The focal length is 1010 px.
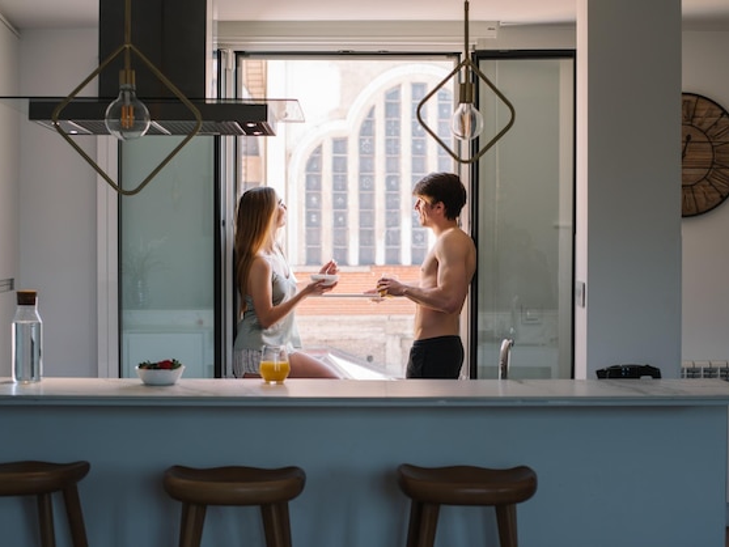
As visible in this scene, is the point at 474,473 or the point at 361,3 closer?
the point at 474,473

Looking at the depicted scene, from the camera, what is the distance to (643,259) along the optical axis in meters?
4.17

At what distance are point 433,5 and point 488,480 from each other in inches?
108

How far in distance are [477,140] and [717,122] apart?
1.29 m

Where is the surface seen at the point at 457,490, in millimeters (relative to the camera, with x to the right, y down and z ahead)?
(254, 593, 2760)

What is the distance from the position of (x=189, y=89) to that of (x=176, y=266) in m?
1.92

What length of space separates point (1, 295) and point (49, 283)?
407mm

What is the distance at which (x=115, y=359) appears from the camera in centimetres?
529

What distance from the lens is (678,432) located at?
127 inches

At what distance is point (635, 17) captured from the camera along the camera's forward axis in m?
4.17

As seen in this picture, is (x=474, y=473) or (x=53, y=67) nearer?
(x=474, y=473)

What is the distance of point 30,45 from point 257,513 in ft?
10.5

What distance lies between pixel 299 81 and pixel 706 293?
1420 cm

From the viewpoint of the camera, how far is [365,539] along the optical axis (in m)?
3.23

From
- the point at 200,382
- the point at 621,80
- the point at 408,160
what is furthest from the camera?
the point at 408,160

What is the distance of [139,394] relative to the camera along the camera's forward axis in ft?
10.2

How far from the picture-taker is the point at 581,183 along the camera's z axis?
14.0ft

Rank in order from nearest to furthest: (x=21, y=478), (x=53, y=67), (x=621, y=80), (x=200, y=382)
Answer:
1. (x=21, y=478)
2. (x=200, y=382)
3. (x=621, y=80)
4. (x=53, y=67)

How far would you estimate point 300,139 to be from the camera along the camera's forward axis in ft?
63.1

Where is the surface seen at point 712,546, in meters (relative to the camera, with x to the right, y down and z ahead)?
(1.12, 0.88, 3.23)

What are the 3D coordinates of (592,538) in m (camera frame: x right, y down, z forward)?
(0.73, 0.85, 3.23)

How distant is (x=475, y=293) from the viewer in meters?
5.29

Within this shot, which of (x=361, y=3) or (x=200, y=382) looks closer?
(x=200, y=382)
